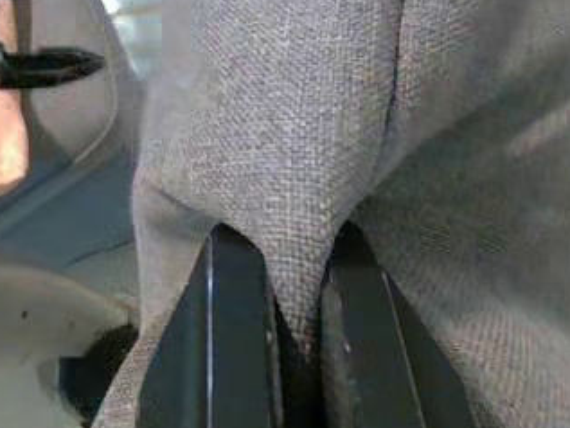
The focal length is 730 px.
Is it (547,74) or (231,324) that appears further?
(547,74)

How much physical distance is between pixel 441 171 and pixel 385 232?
0.045 feet

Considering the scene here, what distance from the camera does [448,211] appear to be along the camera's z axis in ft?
0.379

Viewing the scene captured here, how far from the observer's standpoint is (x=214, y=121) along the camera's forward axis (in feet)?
0.327

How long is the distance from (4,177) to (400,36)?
1.643ft

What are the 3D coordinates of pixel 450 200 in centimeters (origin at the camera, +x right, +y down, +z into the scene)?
(2.5, -0.2, 11.5)

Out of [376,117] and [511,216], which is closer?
[376,117]

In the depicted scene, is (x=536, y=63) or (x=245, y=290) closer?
(x=245, y=290)

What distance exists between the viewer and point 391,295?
0.082 meters

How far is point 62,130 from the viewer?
0.569 m

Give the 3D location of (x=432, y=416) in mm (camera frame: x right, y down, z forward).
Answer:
(14, 19, 73)

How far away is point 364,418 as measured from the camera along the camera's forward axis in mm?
70

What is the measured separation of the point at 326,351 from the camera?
81 mm

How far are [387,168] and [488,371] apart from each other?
3.1cm

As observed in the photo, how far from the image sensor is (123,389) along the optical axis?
107 mm

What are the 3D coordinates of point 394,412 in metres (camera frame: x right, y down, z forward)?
(0.010, 0.018, 0.071)

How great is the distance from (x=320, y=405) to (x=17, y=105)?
523 millimetres

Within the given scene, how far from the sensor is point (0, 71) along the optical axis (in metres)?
0.459

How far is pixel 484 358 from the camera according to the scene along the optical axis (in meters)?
0.106

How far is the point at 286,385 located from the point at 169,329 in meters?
0.015

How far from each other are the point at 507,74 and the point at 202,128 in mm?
50
